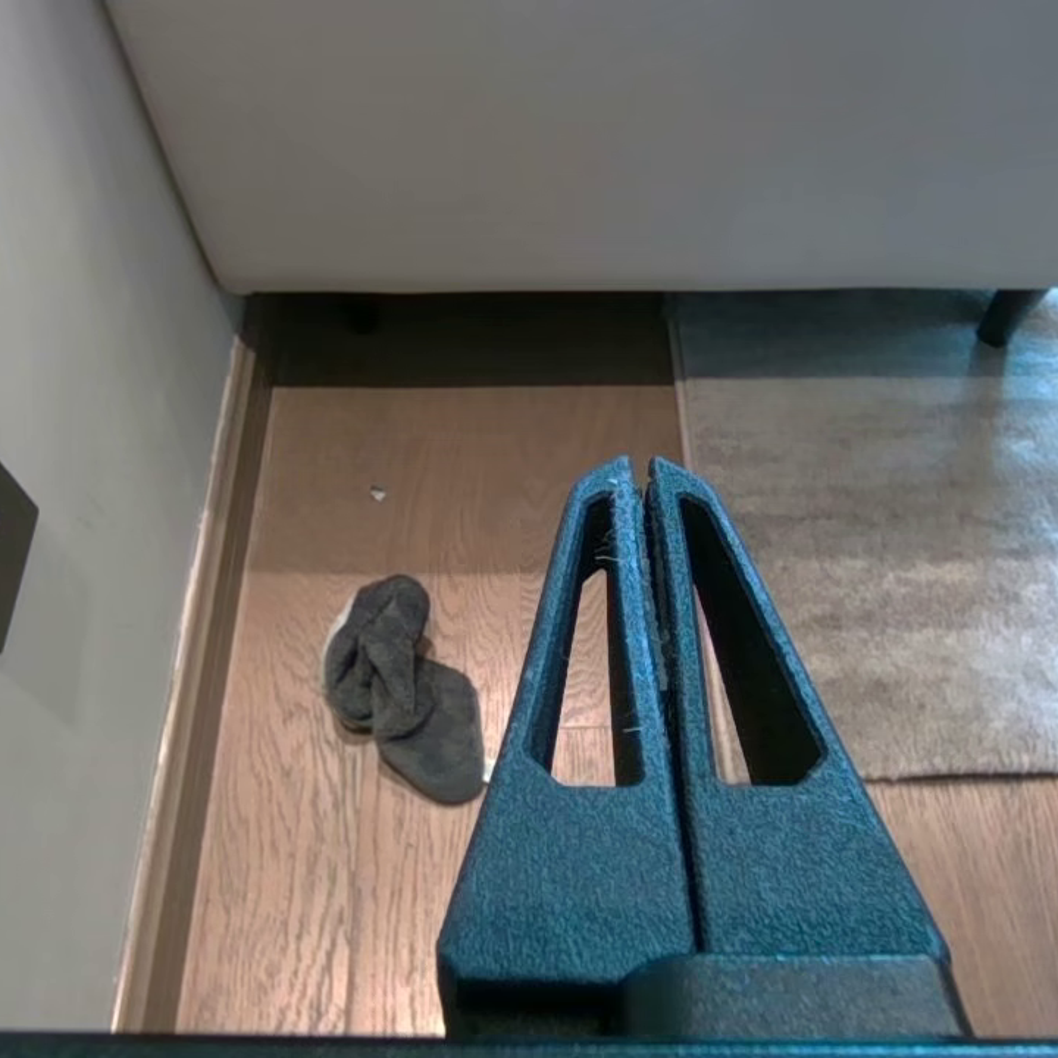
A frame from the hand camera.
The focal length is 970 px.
Input: Can the hand, opened 2 inches, get around the small fuzzy dark grey cloth at (403,700)?
Output: No
Input: how long the small fuzzy dark grey cloth at (403,700) is?
Output: 6.9 inches
